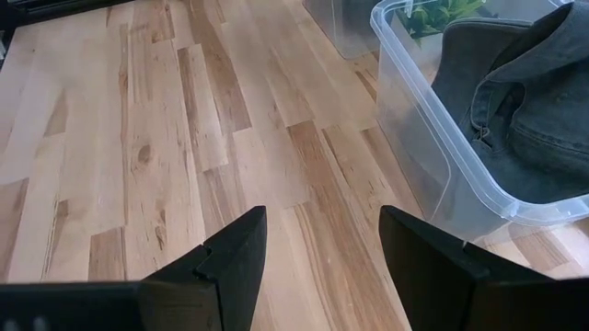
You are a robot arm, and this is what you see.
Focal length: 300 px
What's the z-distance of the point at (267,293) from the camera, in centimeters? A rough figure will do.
30 cm.
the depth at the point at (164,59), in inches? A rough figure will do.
21 in.
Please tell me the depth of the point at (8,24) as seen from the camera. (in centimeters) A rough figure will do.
61 cm.
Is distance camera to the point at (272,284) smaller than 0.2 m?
Nope.
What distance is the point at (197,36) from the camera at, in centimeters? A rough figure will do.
55 cm.
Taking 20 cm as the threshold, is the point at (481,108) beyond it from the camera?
Yep.
